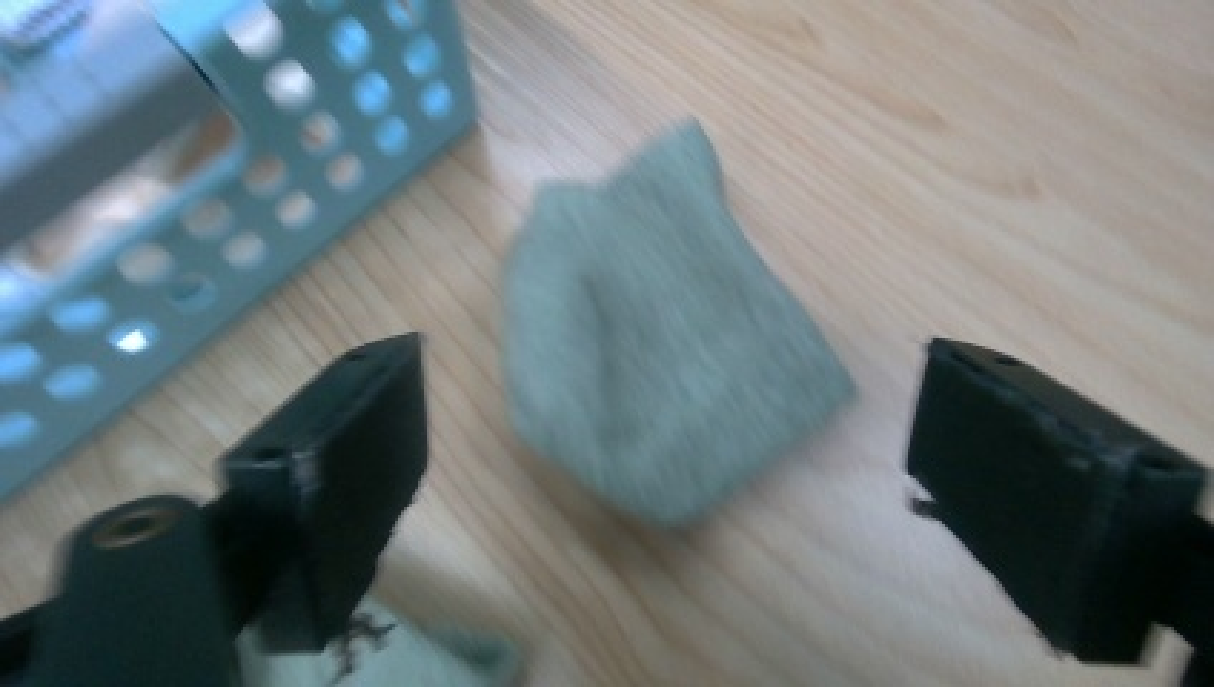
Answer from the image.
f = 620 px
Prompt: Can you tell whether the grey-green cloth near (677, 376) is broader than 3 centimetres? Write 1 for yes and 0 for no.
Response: 1

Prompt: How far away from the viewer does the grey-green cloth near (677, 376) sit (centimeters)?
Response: 14.8 centimetres

